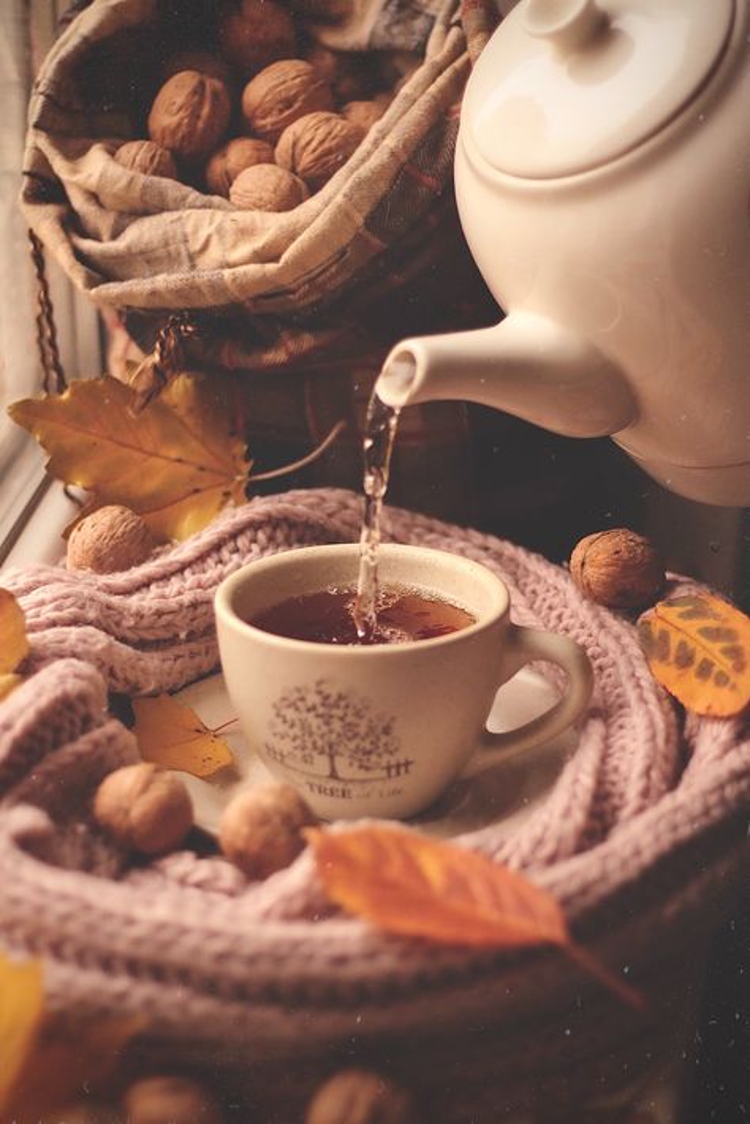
depth of the white ceramic teacup seen at 383,690	490 millimetres
range to the white saucer seen at 451,807	527 millimetres
the walnut seen at 144,808 observed depth	477 millimetres
the surface at 97,218 minus the surface at 746,21 depth	168 millimetres
range to the teapot spout seen at 515,377	540 millimetres
range to the surface at 556,391	548 millimetres
est. distance the white saucer seen at 451,807 to the teapot spout seen at 515,377	147 millimetres
